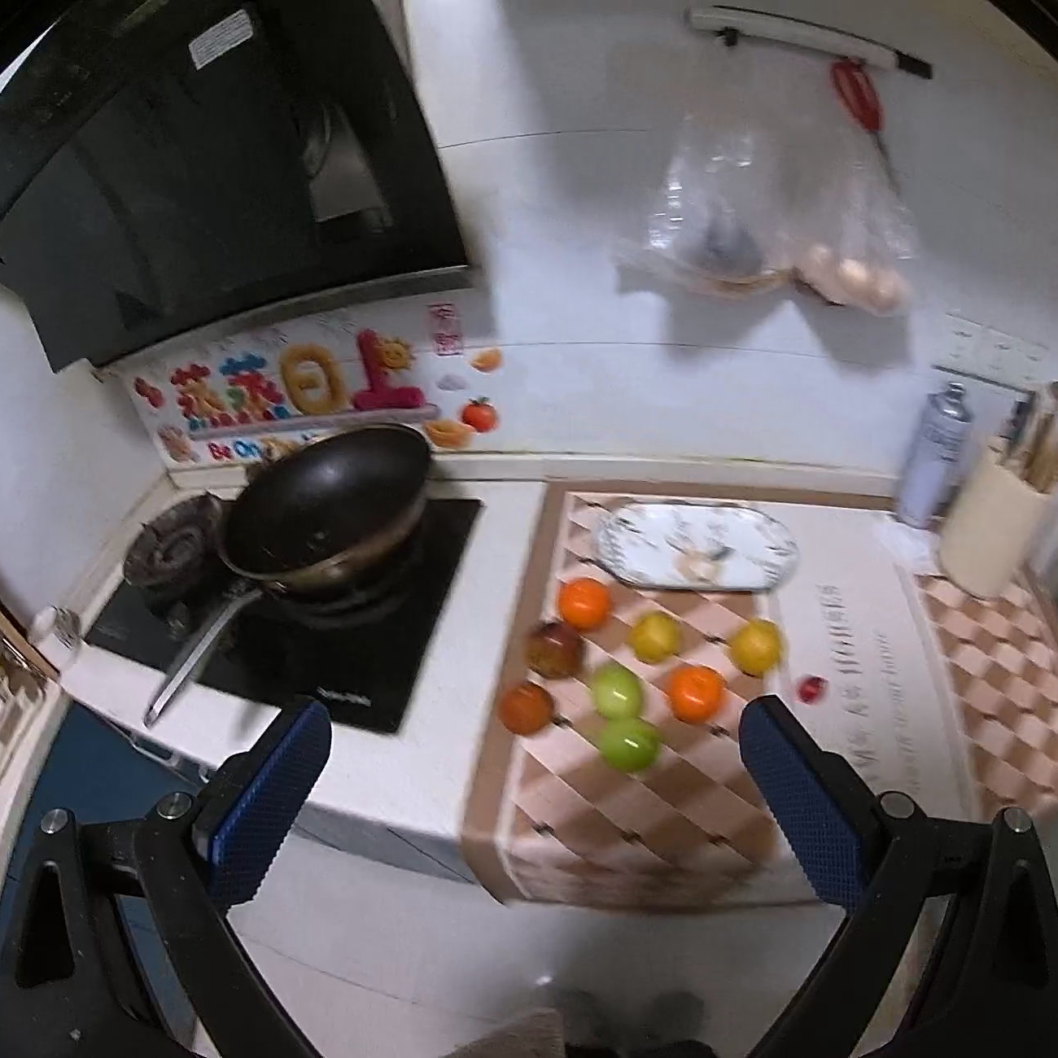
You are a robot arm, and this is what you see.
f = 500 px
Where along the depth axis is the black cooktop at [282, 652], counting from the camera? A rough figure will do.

approximately 24in

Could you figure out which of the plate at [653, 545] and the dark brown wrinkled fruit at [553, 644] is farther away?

the plate

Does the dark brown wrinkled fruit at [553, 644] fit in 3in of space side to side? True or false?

true

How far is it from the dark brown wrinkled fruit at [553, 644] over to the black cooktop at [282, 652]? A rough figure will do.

approximately 15in

